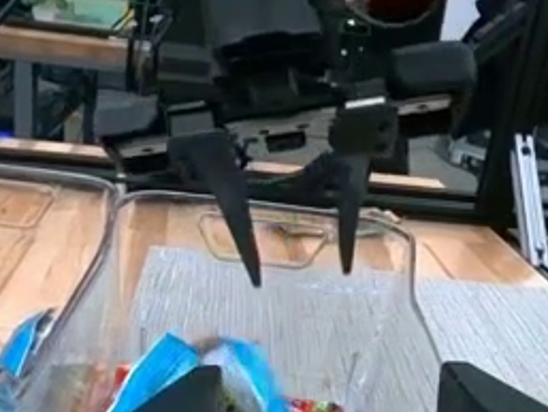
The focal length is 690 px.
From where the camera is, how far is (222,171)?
339 mm

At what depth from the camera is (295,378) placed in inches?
16.85

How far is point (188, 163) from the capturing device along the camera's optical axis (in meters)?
0.346

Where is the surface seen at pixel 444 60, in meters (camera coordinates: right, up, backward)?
(0.081, 0.068, -0.335)

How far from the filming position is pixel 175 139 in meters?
0.333

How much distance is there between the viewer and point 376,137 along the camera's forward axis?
1.109 feet

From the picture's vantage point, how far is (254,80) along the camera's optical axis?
325 mm

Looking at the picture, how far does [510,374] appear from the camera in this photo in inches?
18.46

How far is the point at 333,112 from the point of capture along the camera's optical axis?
0.336 meters

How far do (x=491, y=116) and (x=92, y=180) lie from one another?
44.6 cm

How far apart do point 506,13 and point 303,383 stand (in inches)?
19.10

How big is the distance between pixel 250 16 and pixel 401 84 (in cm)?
8.3

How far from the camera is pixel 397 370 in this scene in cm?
45.3

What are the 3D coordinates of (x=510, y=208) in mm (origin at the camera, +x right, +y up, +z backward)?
(264, -3, -773)

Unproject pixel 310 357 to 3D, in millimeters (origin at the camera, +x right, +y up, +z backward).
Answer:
(24, -102, -456)
